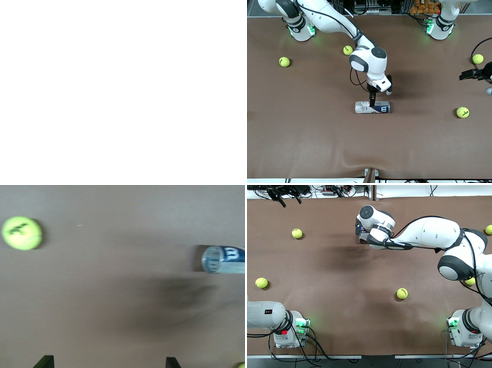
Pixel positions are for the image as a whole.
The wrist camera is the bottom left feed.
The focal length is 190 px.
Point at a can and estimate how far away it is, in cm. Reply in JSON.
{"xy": [239, 259], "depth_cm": 47.8}
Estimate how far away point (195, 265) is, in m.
0.54
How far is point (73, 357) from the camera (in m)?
0.58
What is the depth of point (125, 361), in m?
0.62
